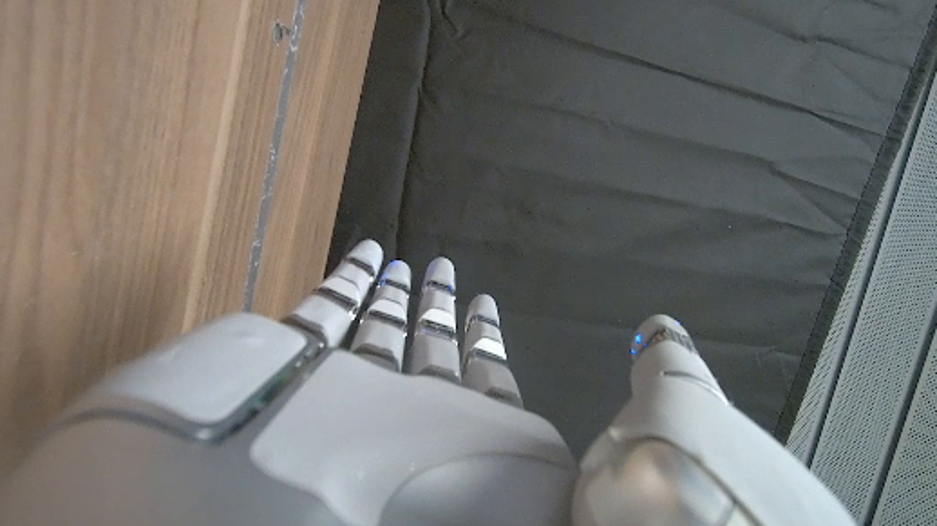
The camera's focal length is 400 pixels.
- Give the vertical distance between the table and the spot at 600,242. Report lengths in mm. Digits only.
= 394
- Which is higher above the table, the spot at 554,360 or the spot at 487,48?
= spot at 554,360
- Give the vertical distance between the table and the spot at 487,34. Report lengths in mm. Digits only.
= 151
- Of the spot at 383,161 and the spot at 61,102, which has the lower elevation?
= spot at 61,102
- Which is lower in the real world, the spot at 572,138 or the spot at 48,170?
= spot at 48,170
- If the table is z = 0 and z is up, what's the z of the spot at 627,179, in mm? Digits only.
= 408
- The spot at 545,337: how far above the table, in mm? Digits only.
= 351
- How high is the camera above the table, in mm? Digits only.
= 126
